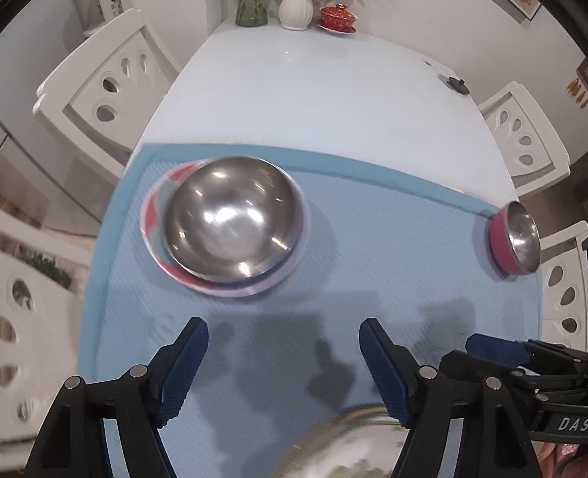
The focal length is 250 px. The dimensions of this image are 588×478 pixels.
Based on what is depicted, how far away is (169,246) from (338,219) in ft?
0.570

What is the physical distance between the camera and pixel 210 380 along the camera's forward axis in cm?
19.8

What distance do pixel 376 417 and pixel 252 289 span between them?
0.177 metres

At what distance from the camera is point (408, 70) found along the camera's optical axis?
46.5 cm

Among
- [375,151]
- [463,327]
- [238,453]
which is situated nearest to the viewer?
[238,453]

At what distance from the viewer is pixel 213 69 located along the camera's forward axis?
365mm

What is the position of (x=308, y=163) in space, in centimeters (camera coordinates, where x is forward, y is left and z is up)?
(29.2, -1.8, 9.1)

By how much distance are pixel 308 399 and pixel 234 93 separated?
421 mm

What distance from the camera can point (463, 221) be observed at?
30.4 cm

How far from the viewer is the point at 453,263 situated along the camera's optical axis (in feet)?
0.912

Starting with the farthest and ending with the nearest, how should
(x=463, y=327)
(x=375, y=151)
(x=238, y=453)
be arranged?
(x=375, y=151) → (x=463, y=327) → (x=238, y=453)

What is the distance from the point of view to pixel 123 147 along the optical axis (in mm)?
327

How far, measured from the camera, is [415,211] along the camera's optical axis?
29.3 cm

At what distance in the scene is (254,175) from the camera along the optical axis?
207 mm

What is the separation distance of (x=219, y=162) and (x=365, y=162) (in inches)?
7.57

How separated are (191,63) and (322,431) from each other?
0.605 meters

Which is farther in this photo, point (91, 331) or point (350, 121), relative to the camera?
point (350, 121)

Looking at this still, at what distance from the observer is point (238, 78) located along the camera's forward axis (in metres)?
0.358

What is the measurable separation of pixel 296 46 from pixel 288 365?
0.578 metres

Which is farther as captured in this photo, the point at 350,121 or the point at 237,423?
the point at 350,121

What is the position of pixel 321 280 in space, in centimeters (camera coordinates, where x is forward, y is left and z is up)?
(24.5, -2.7, -4.1)

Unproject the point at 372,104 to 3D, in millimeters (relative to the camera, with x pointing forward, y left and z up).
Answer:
(374, -137, 235)

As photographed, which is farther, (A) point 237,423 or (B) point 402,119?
(B) point 402,119
